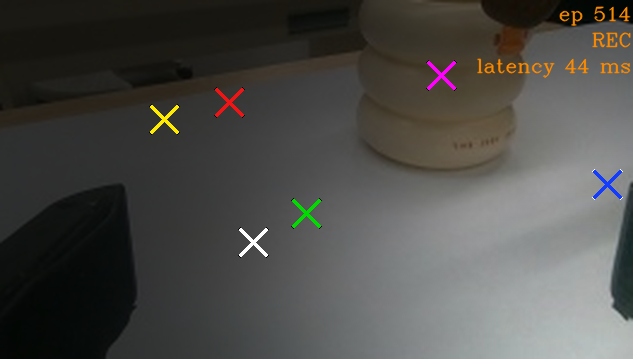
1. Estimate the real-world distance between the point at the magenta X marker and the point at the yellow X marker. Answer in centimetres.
20.5 centimetres
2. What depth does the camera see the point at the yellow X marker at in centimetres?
38.2 centimetres
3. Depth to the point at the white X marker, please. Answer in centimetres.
25.4 centimetres
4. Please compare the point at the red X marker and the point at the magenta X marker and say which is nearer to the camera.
the point at the magenta X marker
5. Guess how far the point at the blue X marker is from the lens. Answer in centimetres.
30.2 centimetres
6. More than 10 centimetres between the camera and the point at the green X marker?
yes
